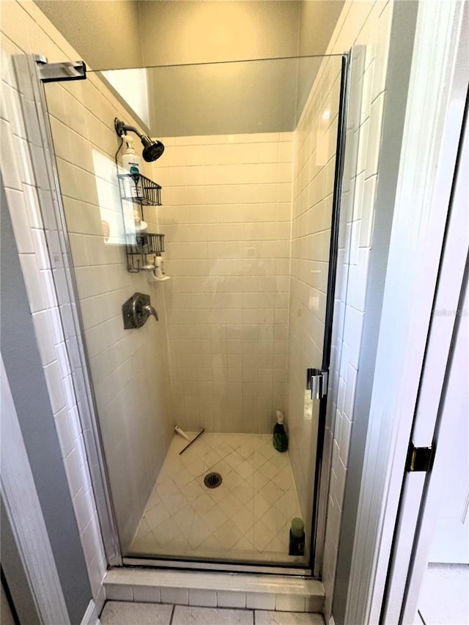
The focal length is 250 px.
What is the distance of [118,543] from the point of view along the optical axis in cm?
109

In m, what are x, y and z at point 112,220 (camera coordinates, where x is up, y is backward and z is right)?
(0.42, -1.12, -0.55)

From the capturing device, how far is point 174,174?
1.54 m

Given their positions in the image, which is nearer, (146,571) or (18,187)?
(18,187)

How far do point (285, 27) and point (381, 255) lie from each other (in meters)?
1.61

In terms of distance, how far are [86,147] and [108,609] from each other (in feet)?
6.05

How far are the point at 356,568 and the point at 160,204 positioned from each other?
176 centimetres

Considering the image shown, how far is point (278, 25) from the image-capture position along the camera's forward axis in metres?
1.34

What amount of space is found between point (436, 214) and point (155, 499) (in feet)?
5.89

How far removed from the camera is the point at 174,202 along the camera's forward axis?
1.57m

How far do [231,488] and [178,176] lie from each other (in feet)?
6.36

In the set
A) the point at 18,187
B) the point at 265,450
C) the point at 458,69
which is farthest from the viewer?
the point at 265,450

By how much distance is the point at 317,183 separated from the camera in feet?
3.36

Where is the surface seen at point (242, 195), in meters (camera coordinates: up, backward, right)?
(0.74, -1.56, 0.05)

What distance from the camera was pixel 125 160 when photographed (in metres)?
1.12

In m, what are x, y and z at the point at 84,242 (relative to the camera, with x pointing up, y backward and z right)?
(0.27, -0.94, -0.57)

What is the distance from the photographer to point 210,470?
1607mm

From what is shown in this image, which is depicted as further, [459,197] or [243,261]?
[243,261]

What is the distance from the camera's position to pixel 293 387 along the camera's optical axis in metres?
1.56

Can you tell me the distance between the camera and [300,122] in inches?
51.6

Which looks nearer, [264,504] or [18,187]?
[18,187]

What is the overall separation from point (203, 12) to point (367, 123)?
4.60 feet

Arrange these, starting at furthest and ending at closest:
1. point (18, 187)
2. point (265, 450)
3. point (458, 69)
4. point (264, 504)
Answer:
point (265, 450) → point (264, 504) → point (18, 187) → point (458, 69)
